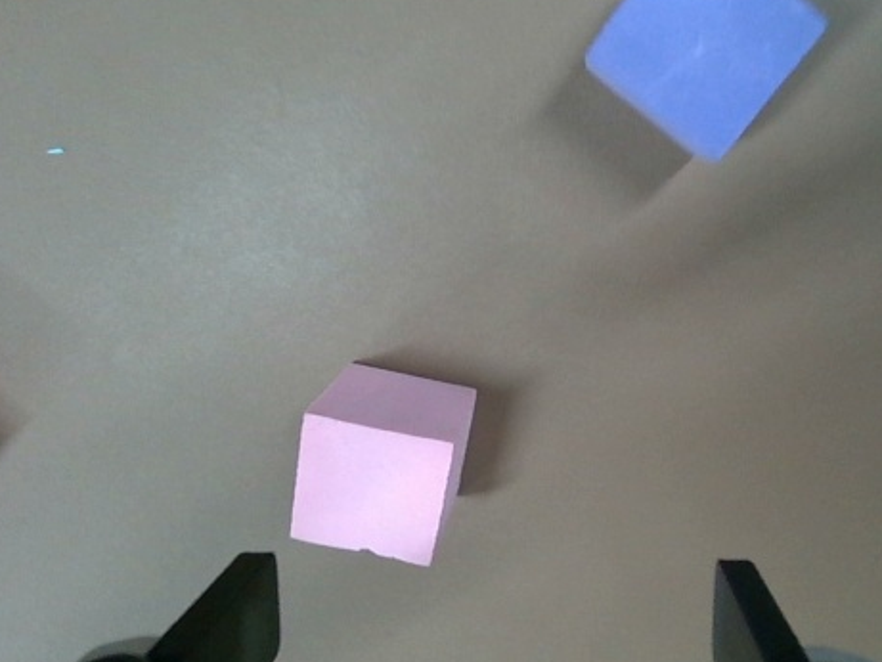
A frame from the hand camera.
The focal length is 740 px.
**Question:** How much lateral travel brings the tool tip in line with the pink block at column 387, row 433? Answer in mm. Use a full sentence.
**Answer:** Compared with the fingertips, the pink block at column 387, row 433 sits off to the side by 53 mm left.

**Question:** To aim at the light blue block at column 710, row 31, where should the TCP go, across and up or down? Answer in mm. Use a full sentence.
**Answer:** In the plane perpendicular to the gripper's axis, the tool must move to align with the light blue block at column 710, row 31 by 67 mm right and 151 mm up.

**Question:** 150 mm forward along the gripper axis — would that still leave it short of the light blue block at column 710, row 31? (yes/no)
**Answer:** no

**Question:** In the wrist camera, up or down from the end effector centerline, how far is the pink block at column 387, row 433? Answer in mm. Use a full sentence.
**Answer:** According to the wrist camera, the pink block at column 387, row 433 sits relative to the claw's center line at 3 mm up.

